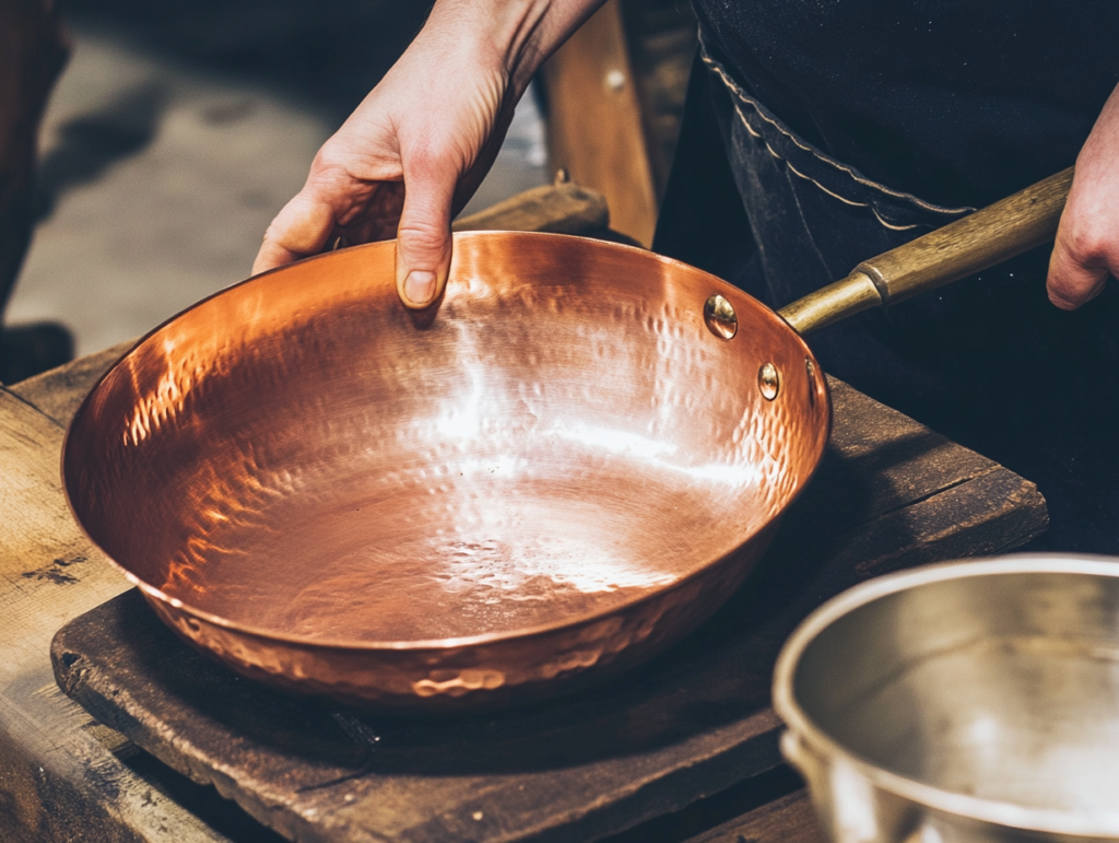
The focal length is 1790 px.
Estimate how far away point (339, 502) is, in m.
0.726
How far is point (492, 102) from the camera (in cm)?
80.2
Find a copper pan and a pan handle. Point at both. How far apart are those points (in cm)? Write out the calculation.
Copper pan: pixel (470, 454), depth ≈ 75.7 cm
Pan handle: pixel (939, 256), depth ≈ 67.0 cm
Difference across the image ≈ 19.5 cm
Depth difference = 75.7 - 67.0 = 8.7 cm
Straight-line distance = √(difference across the image² + depth difference²) = √(19.5² + 8.7²) = 21.4 cm
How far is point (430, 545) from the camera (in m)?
0.690
